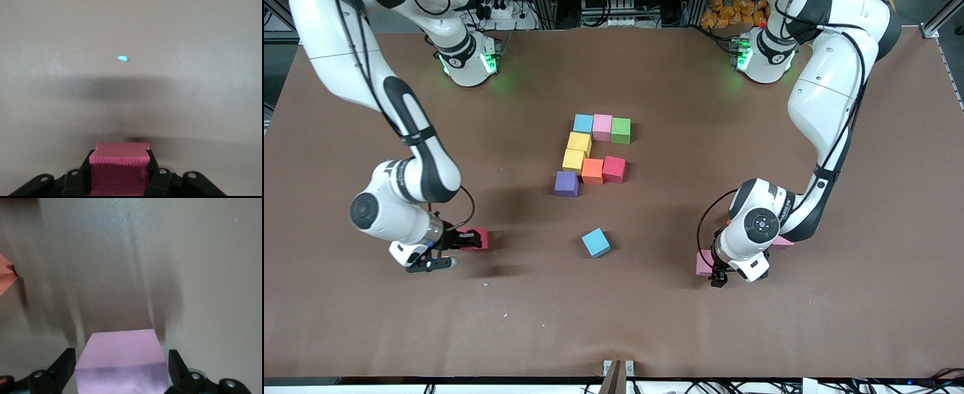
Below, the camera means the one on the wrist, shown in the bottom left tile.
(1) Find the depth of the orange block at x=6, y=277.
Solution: approx. 5.2 inches
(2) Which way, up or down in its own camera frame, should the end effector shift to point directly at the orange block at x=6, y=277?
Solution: up
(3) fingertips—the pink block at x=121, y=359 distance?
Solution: approx. 2.1 inches
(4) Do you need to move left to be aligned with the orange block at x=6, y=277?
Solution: yep
